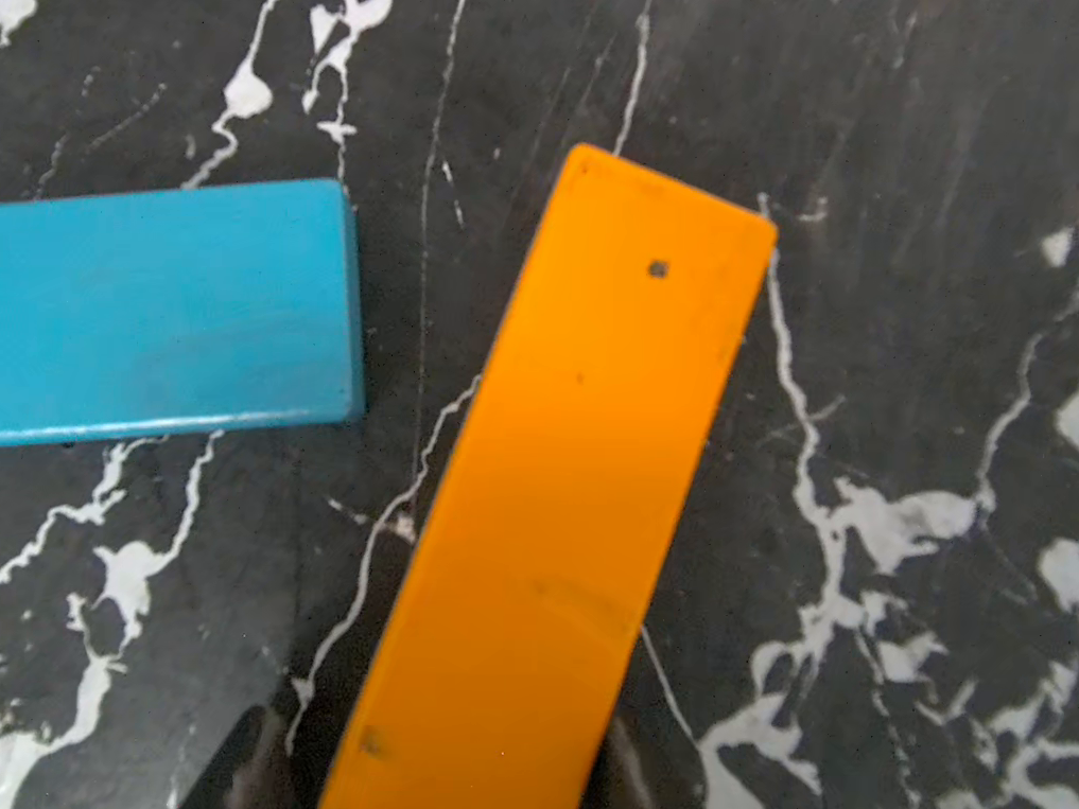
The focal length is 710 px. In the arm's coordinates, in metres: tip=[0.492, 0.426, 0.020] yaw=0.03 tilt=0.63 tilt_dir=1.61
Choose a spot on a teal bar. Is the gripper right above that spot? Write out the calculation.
Teal bar: pixel (123, 312)
Going straight down, the gripper lands at: (445, 741)
Offset right in the image ≈ -0.040 m
Offset up in the image ≈ 0.051 m
Image right, in the arm's axes = (cos(yaw), sin(yaw)) = (cos(0.03), sin(0.03)) = (1.000, 0.030)
Image up, in the arm's axes = (-sin(yaw), cos(yaw)) = (-0.030, 1.000)
Move = offset right × image right + offset up × image up = -0.040 × (1.000, 0.030) + 0.051 × (-0.030, 1.000) = (-0.042, 0.050) m
Goal = tip + move = (0.492, 0.426) + (-0.042, 0.050) = (0.450, 0.476) m
Distance to move = √((-0.042)² + 0.050²) = 0.065 m
Lined up (within 0.02 m)? 0.065 ≥ 0.02, so no
